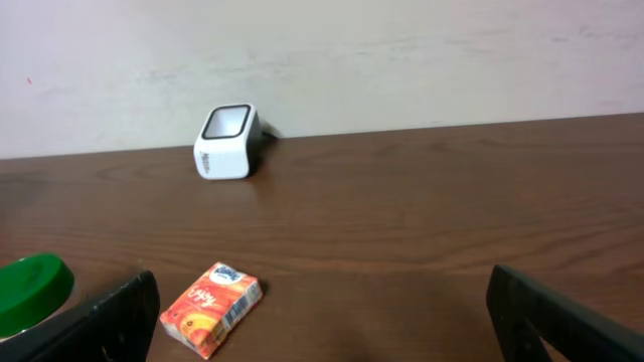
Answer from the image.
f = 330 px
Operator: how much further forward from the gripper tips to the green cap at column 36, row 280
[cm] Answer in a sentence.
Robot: For the fingertips to be even with the green cap at column 36, row 280, the arm must advance 12.6 cm.
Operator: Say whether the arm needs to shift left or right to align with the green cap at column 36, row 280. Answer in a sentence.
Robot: Relative to my fingers, the green cap at column 36, row 280 is on my left.
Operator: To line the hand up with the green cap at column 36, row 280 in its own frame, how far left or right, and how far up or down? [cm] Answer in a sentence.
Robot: Aligning the claw with the green cap at column 36, row 280 in the gripper's frame takes 22.4 cm to the left and 10.7 cm down.
